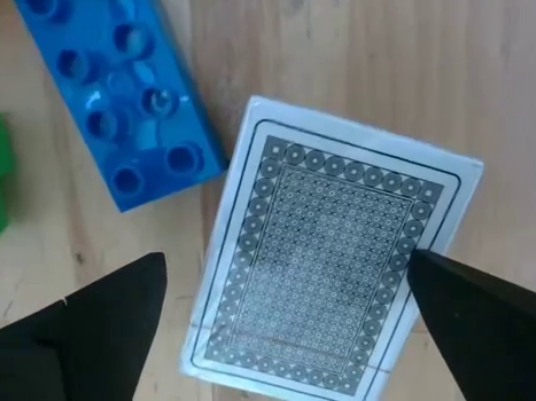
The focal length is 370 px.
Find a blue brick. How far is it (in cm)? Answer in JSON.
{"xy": [96, 28], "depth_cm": 10.1}
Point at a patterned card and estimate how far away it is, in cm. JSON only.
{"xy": [347, 195], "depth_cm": 9.9}
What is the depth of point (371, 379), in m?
0.117
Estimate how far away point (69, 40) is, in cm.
10.2
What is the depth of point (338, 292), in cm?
10.8
